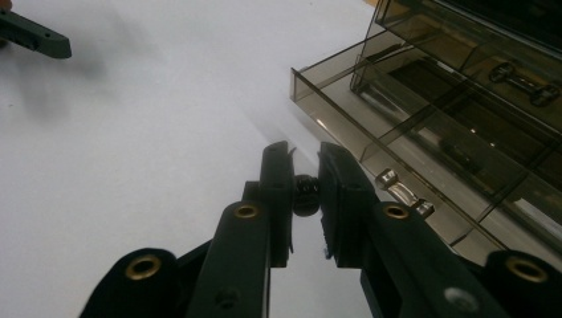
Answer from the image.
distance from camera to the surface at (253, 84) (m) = 0.283
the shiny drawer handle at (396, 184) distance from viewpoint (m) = 0.167
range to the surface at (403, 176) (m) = 0.163
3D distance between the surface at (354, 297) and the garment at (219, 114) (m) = garment not found
